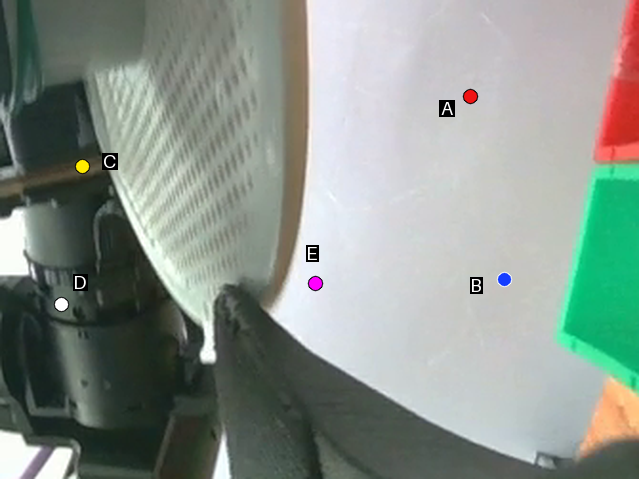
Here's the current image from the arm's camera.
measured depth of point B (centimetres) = 76.2
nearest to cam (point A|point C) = point C
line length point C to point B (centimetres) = 55.6
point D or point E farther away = point E
